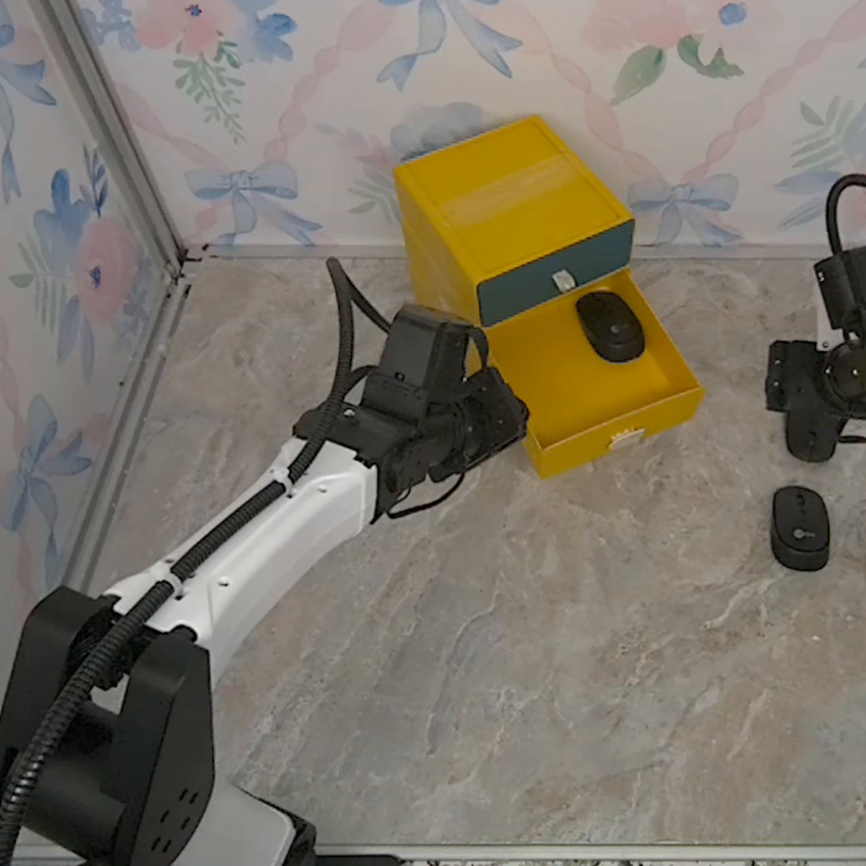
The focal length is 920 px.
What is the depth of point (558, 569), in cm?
95.5
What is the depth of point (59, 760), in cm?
44.9
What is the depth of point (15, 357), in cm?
91.4
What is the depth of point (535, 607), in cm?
92.8
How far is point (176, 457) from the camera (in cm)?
103.8
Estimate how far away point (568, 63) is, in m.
1.067
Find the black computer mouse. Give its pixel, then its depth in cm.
(801, 515), 96.7 cm
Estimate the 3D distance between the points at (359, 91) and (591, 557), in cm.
60.1
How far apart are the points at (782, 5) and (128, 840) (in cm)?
94.7
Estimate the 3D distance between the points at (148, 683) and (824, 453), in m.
0.779
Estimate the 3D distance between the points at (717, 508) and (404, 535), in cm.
33.8
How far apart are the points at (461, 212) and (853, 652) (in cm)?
59.1
